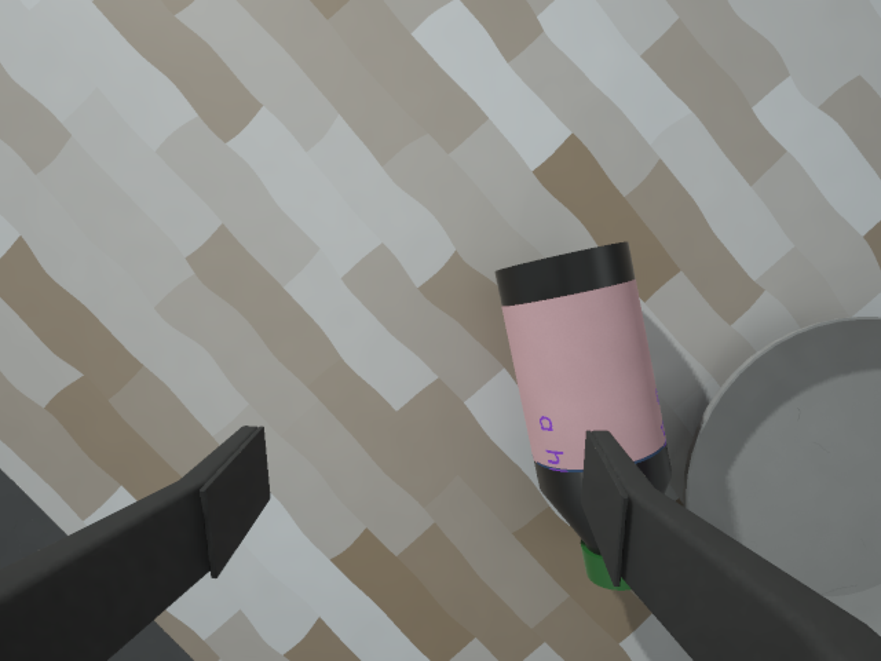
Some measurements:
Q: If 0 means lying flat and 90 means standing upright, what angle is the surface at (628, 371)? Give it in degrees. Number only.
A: 22
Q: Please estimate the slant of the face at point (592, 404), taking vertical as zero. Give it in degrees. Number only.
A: 78
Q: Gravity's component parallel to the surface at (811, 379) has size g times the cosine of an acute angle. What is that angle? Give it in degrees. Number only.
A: 90
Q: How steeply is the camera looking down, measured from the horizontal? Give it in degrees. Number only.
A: 86
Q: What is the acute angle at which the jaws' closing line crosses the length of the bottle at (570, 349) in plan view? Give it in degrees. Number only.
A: 78
